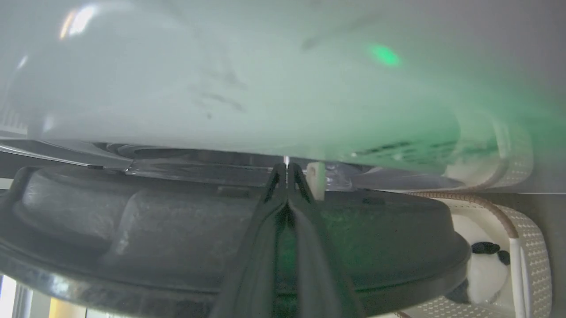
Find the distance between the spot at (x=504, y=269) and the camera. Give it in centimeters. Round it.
32 cm.
